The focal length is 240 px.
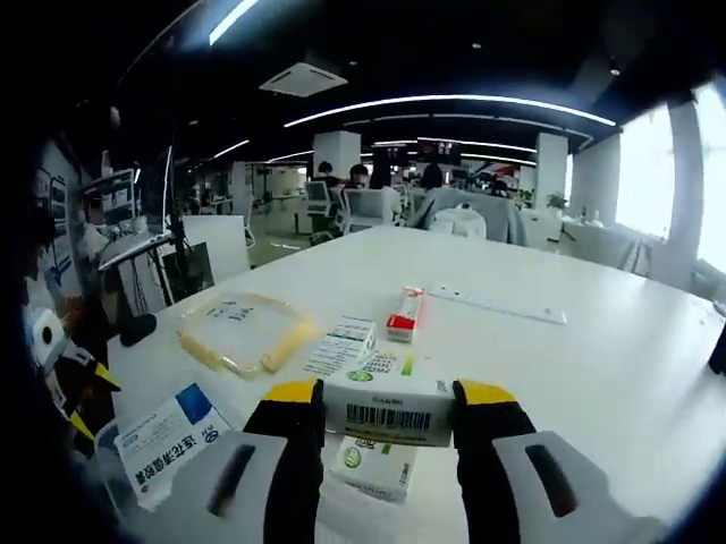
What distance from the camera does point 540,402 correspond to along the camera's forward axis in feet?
0.701

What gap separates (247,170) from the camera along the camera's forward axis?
435.5 centimetres

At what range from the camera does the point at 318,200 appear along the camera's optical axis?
3.155 m

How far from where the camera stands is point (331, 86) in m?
2.613

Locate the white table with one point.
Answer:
(589, 351)

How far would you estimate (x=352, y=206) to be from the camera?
2.379 meters

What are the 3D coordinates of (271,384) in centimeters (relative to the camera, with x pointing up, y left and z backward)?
(-12.9, 13.9, -24.0)

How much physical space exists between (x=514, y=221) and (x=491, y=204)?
0.148 meters

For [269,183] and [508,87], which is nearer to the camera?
[508,87]

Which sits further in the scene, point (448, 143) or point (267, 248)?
point (267, 248)

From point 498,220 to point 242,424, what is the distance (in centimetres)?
123.3

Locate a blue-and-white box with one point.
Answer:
[166,440]

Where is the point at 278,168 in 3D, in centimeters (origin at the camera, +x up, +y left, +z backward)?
(245.9, 249.8, -465.9)

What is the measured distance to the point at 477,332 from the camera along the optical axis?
1.163ft

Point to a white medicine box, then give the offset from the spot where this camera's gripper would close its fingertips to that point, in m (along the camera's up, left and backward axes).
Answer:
[388, 417], offset (-0.005, 0.011, 0.038)

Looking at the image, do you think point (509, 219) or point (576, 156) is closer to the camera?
point (509, 219)

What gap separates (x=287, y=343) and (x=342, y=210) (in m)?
2.462

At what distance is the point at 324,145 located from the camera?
4607 mm

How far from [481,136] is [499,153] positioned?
579mm

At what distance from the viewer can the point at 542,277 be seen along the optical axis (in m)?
0.579

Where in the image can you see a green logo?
(353,459)
